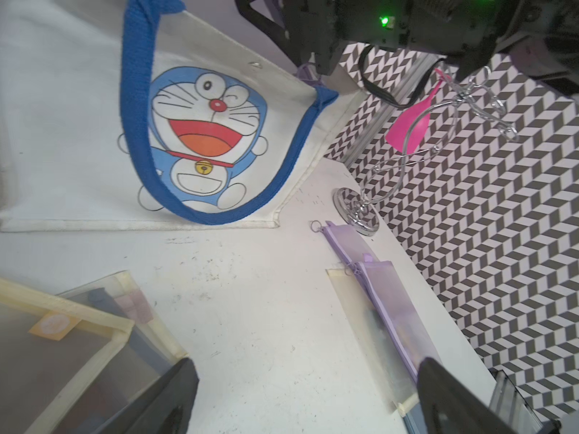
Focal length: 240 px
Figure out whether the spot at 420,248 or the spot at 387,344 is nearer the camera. The spot at 387,344.
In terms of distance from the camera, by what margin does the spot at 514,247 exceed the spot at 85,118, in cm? Approx. 36.3 centimetres.
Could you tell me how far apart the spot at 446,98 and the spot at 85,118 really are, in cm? Approx. 73.8 centimetres.
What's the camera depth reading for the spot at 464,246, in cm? Approx. 63.5 centimetres.
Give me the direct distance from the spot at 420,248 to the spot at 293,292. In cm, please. Approx. 50.4 centimetres.
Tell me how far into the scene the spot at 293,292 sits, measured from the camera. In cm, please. Approx. 37.4 centimetres.
